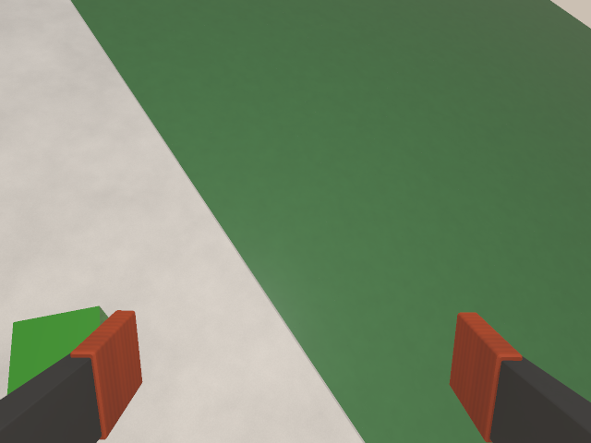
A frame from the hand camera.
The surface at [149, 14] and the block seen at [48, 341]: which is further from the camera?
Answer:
the surface at [149, 14]
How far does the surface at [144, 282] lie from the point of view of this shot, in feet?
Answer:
0.9 feet
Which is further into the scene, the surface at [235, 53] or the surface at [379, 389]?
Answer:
the surface at [235, 53]
